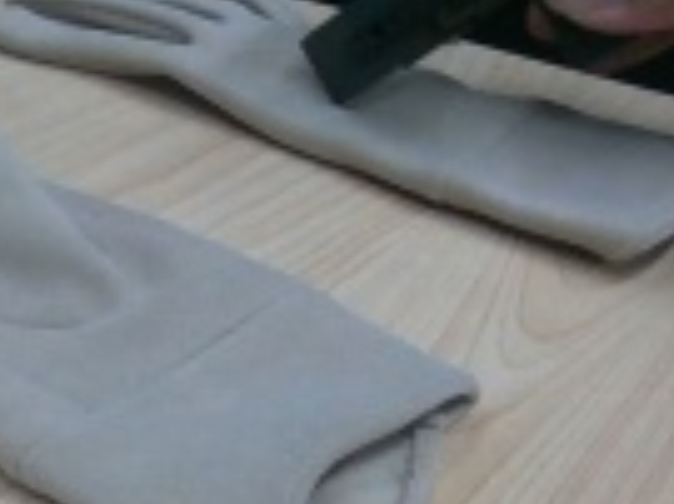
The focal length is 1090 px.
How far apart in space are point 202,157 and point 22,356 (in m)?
0.117

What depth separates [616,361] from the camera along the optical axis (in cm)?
25.6

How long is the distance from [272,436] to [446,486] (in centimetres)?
3.4

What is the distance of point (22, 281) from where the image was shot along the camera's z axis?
24.4 centimetres

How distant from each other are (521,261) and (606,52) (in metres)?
0.070

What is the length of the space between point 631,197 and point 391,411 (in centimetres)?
12.5

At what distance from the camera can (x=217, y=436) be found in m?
0.207

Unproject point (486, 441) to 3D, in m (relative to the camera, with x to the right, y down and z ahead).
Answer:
(0.029, 0.038, 0.222)

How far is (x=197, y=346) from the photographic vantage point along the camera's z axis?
0.235 meters

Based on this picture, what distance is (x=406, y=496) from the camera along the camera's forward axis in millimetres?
199

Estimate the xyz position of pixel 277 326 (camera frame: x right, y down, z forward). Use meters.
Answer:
(-0.014, 0.017, 0.246)

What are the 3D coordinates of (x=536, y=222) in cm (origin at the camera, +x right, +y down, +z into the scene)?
(5.1, -0.7, 30.1)

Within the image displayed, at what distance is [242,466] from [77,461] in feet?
0.101

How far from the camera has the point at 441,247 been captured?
293mm

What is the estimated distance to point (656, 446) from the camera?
230 mm

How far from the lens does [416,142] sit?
328 mm

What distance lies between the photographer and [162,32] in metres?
0.379
